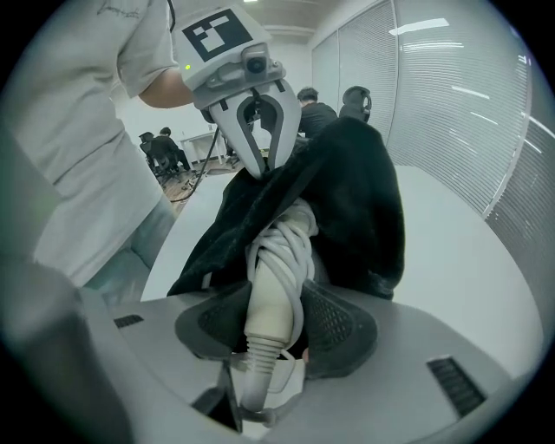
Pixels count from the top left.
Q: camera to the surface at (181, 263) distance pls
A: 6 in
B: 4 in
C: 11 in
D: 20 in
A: A
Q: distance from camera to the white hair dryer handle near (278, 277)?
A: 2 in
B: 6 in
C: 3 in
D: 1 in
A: C
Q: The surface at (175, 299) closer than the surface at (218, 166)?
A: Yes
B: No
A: A
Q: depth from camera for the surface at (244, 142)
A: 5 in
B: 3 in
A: A
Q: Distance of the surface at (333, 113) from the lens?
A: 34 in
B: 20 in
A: A
